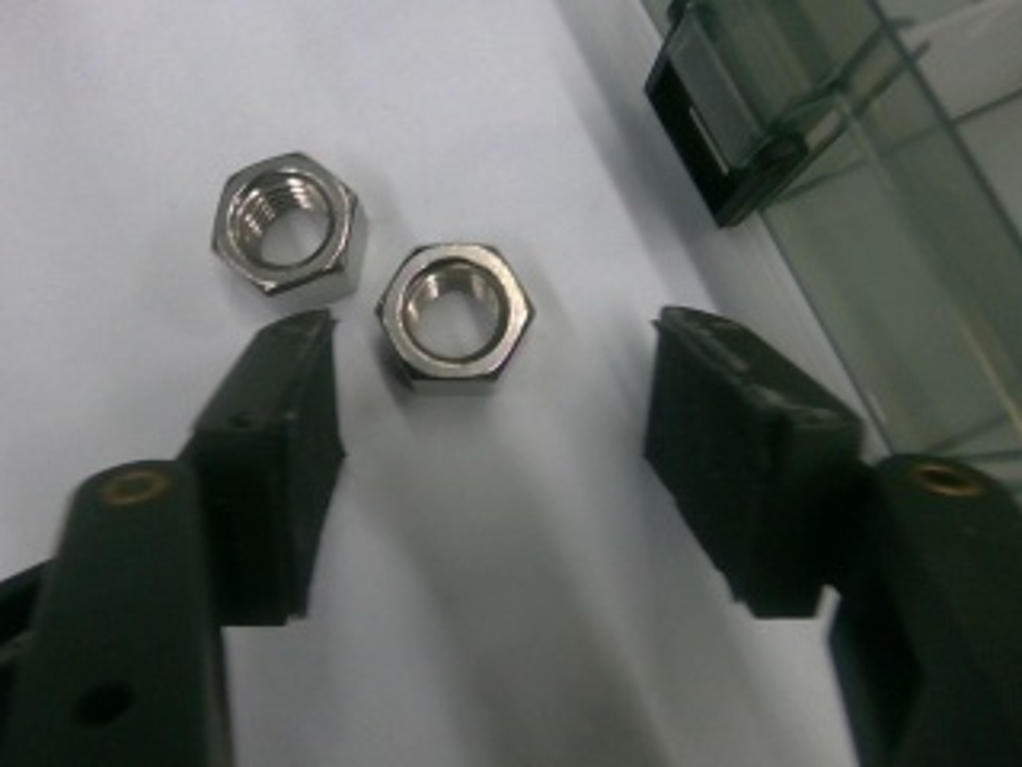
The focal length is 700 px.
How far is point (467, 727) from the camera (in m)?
0.100
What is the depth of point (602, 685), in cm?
10.1
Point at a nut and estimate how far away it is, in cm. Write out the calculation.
Position in the image: (458, 266)
Opposite edges: (378, 316), (531, 316)
Size in pixels = 531 - 378 = 153 px
Physical size ≈ 2.2 cm
Distance = focal length × physical size / size in pixels = 700 × 2.2 / 153 = 10.1 cm
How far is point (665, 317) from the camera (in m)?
0.092
